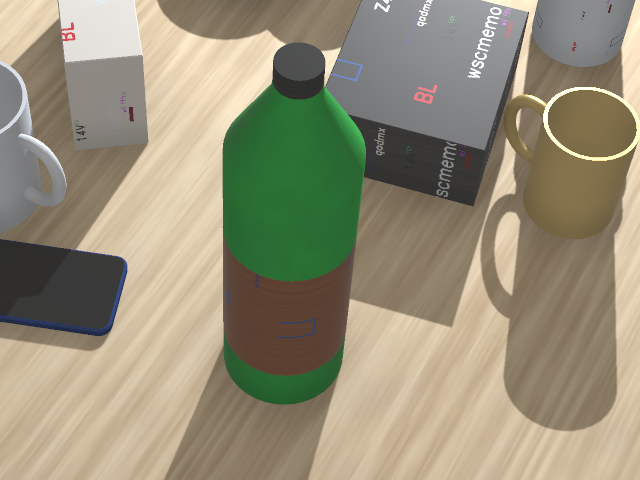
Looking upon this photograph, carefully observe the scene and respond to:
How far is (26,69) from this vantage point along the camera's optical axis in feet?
4.11

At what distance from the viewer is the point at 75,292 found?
3.646ft

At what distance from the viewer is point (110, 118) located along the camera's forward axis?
117.9 centimetres

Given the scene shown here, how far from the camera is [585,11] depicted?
4.025 feet

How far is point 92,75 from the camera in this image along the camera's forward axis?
1136 millimetres

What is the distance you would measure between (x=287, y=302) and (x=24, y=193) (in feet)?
0.91

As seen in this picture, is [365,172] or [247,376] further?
[365,172]

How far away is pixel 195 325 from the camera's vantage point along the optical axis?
1.11m

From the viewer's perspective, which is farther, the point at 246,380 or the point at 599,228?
the point at 599,228

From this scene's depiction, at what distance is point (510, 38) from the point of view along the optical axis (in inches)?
47.47

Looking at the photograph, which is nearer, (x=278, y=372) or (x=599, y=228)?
(x=278, y=372)

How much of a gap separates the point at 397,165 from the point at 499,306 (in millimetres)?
140

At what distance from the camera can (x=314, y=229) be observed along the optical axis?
0.91m

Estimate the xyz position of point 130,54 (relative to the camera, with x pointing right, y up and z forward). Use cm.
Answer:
(-14.4, 14.1, 112.9)

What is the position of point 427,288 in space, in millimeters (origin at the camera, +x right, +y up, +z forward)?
(82, -37, 1139)

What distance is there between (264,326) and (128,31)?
286 millimetres

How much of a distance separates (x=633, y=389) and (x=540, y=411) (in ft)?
0.24
